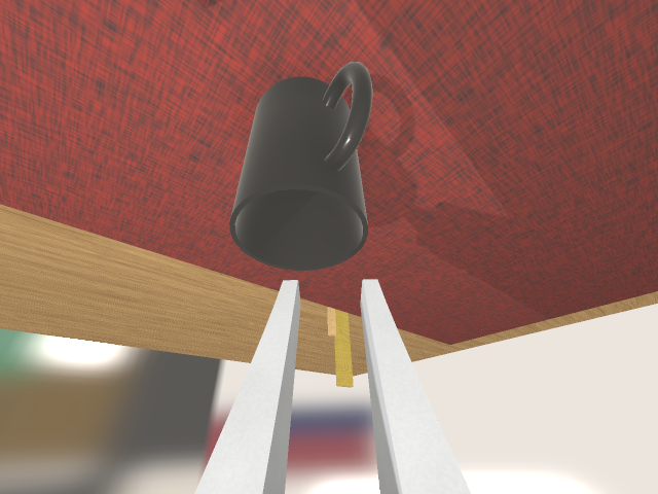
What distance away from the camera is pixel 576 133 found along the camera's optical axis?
9.37 inches

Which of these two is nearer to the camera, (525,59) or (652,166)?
(525,59)

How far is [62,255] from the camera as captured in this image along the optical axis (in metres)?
1.923

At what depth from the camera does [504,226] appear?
34.2 centimetres

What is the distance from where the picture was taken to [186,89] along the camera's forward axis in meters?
0.199

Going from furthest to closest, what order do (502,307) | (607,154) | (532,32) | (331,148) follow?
(502,307) > (607,154) > (532,32) > (331,148)

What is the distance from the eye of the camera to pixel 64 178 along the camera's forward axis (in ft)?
0.856

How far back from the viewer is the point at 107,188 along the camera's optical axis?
0.895 ft

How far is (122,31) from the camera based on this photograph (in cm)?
17.0

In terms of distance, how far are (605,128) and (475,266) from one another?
0.226 metres

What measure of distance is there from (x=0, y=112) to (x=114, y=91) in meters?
0.096

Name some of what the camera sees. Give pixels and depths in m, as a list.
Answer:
- mug [303, 163]: 0.140 m

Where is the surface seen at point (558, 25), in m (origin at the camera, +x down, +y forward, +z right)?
(-0.141, 0.174, 0.146)

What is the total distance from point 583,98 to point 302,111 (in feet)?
0.725

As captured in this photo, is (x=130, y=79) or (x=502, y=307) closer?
(x=130, y=79)

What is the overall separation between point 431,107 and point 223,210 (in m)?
0.226

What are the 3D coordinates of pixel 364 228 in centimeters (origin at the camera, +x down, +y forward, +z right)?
(-1.0, 15.9, 2.1)

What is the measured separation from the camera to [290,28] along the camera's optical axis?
0.563 ft
